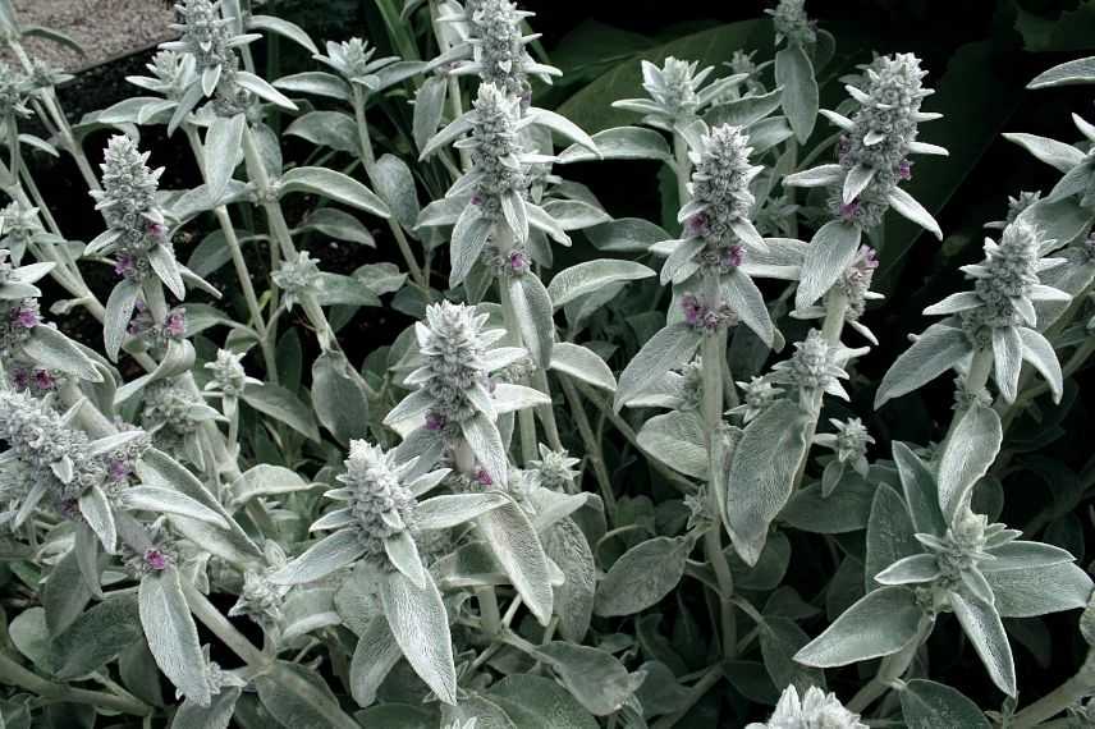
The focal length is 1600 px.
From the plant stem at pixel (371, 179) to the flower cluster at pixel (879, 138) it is 0.489 meters.
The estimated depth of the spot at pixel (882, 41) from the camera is 1.305 meters.
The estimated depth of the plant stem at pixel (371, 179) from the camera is 1.135 meters.
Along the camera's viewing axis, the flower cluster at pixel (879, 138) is 0.734 meters out.
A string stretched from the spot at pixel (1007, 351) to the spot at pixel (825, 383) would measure 0.097 meters.
